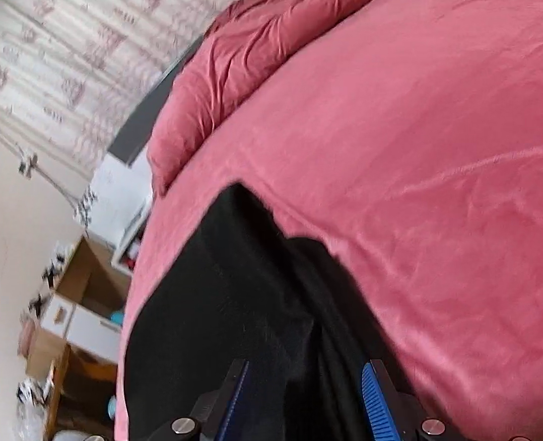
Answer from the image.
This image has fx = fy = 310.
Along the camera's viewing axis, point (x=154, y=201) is 4.8 feet out.
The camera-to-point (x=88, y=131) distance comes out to 5.8 feet.
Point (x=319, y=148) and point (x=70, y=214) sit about 7.5 feet from each other.
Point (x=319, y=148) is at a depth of 1.3 feet.
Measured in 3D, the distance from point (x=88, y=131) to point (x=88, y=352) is 4.5 feet.
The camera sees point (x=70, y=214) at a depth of 6.7 feet.
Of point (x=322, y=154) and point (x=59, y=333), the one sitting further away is point (x=59, y=333).
